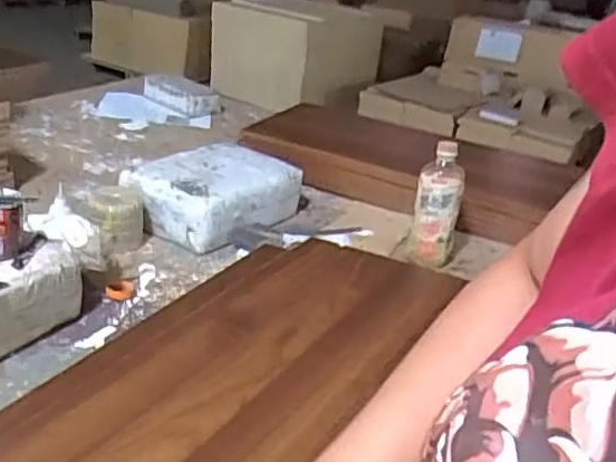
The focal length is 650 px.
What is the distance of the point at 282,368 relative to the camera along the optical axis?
0.670 meters

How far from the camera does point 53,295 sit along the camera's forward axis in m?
0.787

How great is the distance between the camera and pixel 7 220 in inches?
29.98

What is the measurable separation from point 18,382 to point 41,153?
79.7 centimetres

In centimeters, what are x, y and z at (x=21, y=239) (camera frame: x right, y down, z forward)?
(-36.6, 1.0, 78.4)

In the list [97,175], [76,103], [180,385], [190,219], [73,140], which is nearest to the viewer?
[180,385]

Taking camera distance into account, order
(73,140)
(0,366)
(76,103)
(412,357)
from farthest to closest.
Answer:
(76,103) > (73,140) > (0,366) > (412,357)

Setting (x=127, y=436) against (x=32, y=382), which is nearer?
(x=127, y=436)

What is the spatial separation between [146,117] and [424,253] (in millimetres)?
895

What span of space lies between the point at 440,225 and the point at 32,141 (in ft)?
3.033

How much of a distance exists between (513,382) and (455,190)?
0.856 metres

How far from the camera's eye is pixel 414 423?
1.308ft

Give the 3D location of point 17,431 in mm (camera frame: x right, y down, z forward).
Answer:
(-262, 181, 546)

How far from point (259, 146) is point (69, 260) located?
630 mm

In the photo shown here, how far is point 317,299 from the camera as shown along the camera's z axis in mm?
824

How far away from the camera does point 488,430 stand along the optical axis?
24.4cm

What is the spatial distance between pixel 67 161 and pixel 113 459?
1.031 m

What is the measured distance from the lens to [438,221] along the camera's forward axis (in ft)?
3.580

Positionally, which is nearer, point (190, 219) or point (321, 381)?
point (321, 381)

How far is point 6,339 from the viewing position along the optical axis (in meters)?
0.742

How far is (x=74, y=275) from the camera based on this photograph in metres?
0.821

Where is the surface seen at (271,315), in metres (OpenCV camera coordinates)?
(-0.046, 0.102, 0.783)

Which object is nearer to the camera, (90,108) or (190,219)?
(190,219)
